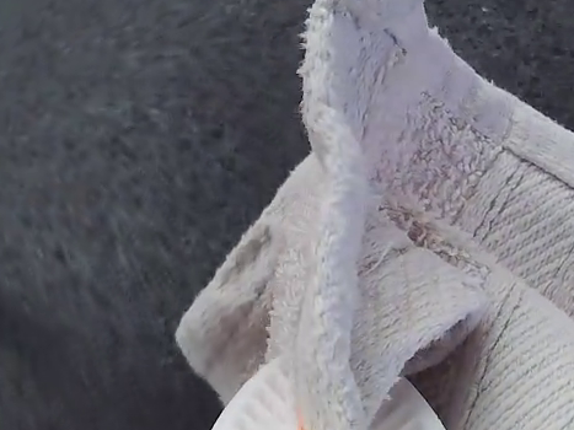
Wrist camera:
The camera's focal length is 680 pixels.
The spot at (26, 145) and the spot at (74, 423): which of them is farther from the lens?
The spot at (26, 145).
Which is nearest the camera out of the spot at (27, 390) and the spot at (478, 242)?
The spot at (478, 242).
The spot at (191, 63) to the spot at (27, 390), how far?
~132 mm.
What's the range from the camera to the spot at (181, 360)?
~196 mm.
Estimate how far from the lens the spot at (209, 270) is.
~201 mm.
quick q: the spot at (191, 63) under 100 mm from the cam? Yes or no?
No.
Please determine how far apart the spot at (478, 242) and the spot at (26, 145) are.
~194 mm.
